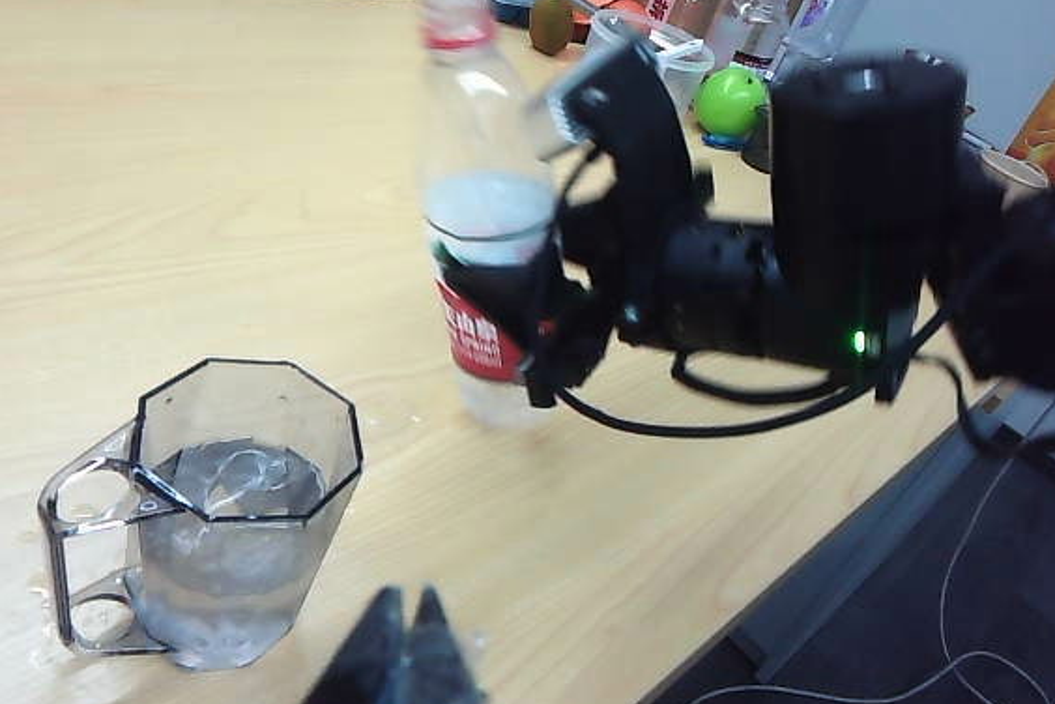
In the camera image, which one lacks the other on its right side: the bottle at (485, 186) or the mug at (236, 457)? the bottle
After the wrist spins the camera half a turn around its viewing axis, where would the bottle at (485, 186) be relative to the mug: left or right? left
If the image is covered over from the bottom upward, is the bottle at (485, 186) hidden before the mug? no
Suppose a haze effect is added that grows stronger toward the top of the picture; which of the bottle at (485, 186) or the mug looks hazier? the bottle
